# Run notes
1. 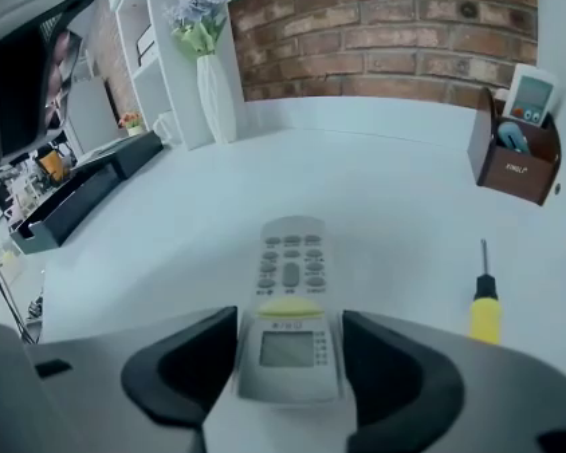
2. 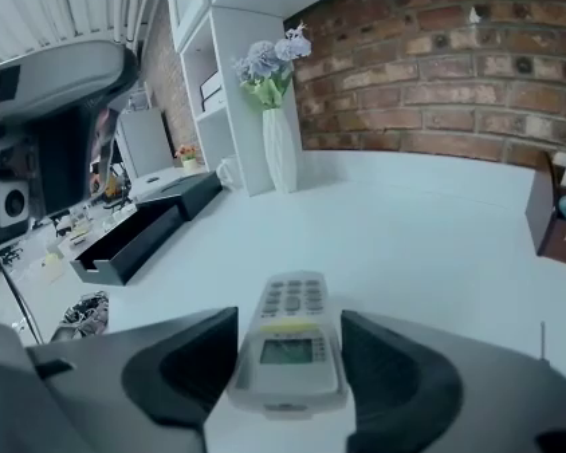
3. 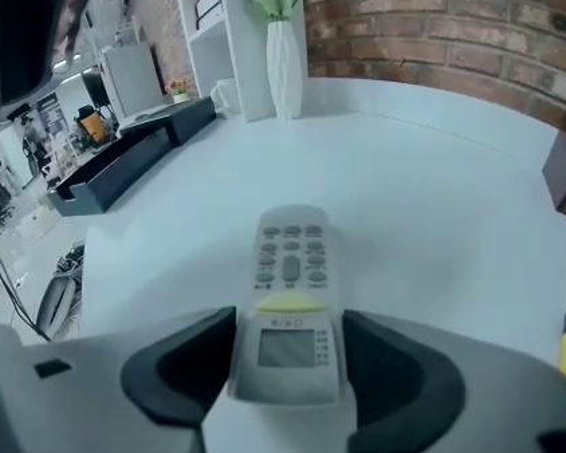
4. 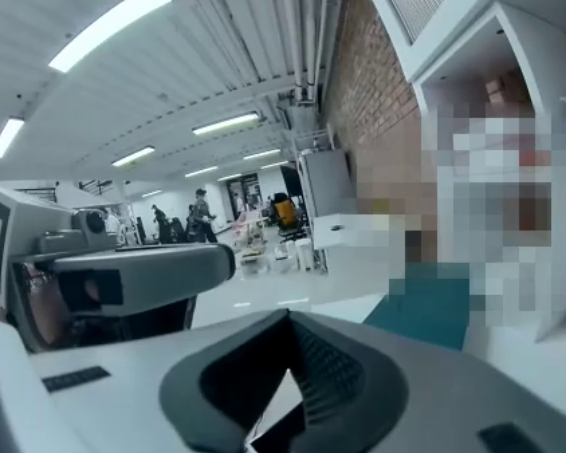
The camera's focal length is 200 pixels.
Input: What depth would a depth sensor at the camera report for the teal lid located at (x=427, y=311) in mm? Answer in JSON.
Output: {"estimate_mm": 268}
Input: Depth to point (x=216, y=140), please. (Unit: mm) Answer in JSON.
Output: {"estimate_mm": 3733}
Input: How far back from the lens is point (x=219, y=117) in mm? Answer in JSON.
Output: {"estimate_mm": 3213}
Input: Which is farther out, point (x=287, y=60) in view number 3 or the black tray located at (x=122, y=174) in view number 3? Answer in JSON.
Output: {"estimate": "point (x=287, y=60) in view number 3"}
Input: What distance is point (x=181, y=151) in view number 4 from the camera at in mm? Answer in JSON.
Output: {"estimate_mm": 3799}
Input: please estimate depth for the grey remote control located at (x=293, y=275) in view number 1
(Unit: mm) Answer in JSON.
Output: {"estimate_mm": 106}
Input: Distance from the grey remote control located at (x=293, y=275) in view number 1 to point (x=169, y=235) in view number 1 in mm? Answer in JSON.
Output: {"estimate_mm": 171}
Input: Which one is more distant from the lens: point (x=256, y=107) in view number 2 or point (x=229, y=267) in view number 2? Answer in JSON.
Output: {"estimate": "point (x=256, y=107) in view number 2"}
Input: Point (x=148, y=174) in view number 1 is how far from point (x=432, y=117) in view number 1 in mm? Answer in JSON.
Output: {"estimate_mm": 591}
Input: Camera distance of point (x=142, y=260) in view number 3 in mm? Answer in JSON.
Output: {"estimate_mm": 168}
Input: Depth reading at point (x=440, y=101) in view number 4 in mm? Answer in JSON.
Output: {"estimate_mm": 346}
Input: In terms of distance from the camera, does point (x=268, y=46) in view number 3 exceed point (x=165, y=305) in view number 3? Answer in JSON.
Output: {"estimate": true}
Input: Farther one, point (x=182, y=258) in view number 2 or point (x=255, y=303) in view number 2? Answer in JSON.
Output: {"estimate": "point (x=182, y=258) in view number 2"}
